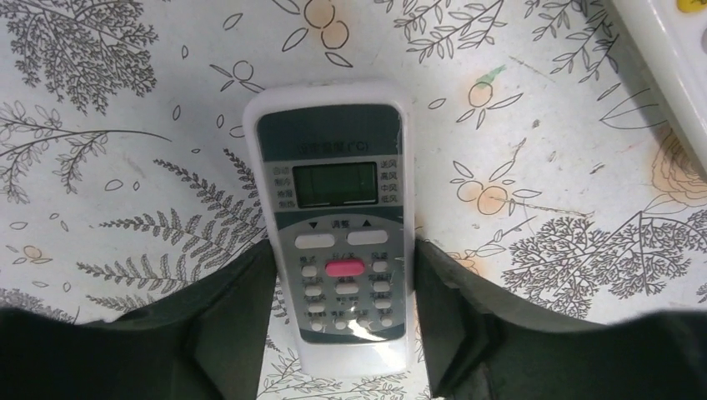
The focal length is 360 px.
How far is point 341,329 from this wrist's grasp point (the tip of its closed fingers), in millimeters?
34

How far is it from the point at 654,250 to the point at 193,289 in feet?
0.580

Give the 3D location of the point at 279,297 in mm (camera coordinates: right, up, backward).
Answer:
(-36, -44, -168)

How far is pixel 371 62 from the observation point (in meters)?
0.117

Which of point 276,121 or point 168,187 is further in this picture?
point 168,187

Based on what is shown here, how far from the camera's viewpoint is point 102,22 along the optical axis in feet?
0.370

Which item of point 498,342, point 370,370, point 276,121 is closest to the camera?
point 498,342

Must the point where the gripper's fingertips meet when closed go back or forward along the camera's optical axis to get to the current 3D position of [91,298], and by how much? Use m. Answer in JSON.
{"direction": "forward", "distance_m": 0.022}

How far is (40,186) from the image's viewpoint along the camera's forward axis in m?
0.142

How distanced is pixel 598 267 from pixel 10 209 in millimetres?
250

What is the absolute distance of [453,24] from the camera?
0.363 feet

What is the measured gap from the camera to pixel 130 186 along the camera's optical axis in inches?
5.56

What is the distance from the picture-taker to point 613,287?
159 mm

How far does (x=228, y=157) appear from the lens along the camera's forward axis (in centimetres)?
13.4

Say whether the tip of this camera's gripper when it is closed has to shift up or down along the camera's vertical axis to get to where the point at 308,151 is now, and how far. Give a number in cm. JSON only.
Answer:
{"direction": "up", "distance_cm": 3.5}

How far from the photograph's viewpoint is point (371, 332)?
0.495 feet

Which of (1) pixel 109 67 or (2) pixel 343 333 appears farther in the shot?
(2) pixel 343 333

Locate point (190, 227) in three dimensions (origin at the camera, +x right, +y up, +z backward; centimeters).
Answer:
(-6.9, -1.0, -15.0)

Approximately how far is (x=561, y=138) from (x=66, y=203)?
0.639ft

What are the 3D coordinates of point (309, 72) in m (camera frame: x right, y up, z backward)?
(-0.015, 0.043, -0.119)

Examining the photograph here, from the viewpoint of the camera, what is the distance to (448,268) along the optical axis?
0.109 meters

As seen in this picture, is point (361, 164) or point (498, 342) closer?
point (498, 342)

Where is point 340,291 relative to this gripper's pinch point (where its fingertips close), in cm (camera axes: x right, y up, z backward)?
(-0.4, -1.5, 1.0)

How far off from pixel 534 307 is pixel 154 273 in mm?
156

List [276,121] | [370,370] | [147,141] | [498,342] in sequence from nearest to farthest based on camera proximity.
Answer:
[498,342], [276,121], [147,141], [370,370]

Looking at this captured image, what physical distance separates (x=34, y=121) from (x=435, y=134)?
0.146m

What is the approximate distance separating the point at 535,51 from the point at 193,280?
165 millimetres
